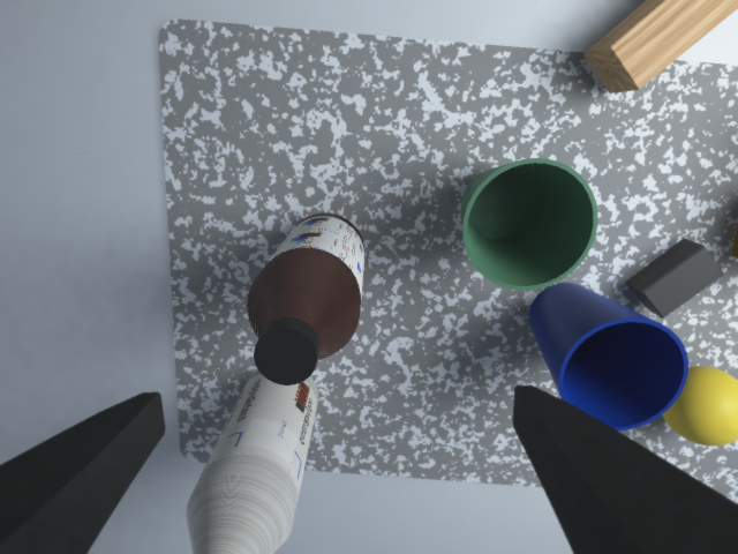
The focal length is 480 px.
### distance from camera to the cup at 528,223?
The z-distance from the camera to the cup at 528,223 is 39.6 cm.

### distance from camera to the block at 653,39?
The z-distance from the camera to the block at 653,39 is 31.9 cm.

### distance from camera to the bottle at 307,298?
The z-distance from the camera to the bottle at 307,298 is 25.1 cm.

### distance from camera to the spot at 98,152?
The z-distance from the camera to the spot at 98,152 is 39.1 cm.

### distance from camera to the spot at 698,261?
The z-distance from the camera to the spot at 698,261 is 38.1 cm.

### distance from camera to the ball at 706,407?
The z-distance from the camera to the ball at 706,407 is 38.7 cm.

